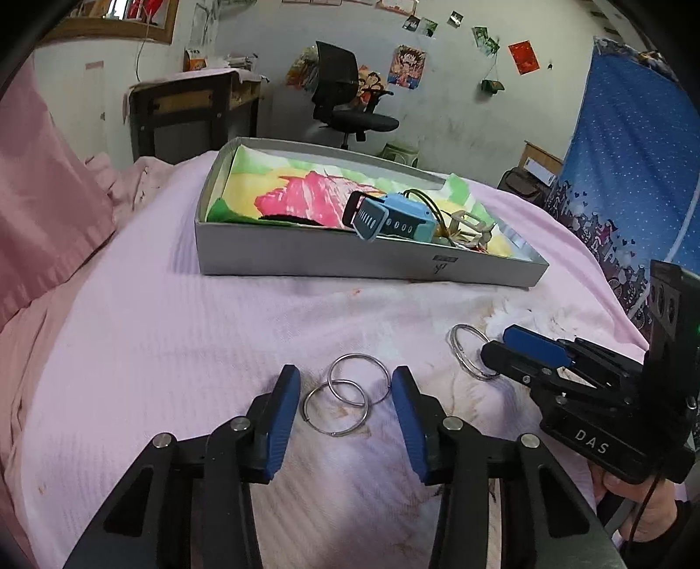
1. Give me the depth of the colourful cloth at column 296, row 193.
The camera depth at the colourful cloth at column 296, row 193 is 256 mm.
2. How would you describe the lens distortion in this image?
Strong wide-angle distortion with dark corners.
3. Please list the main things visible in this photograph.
The photograph shows metal rings, black grippers with blue tips, a grey tray of assorted items, a bed with pink covers, a desk, an office chair and wall decorations.
4. Depth-wise, which is further back, the spot at column 506, row 197 or the tray at column 350, row 262?
From the camera's viewpoint, the farther of the spot at column 506, row 197 and the tray at column 350, row 262 is the spot at column 506, row 197.
5. How distant is the colourful cloth at column 296, row 193 from the tray at column 350, row 262?
As the crow flies, the tray at column 350, row 262 to the colourful cloth at column 296, row 193 is 136 mm.
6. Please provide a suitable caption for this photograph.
A gripper is positioned over thin metal rings on a pale pink cover in a lived-in room.
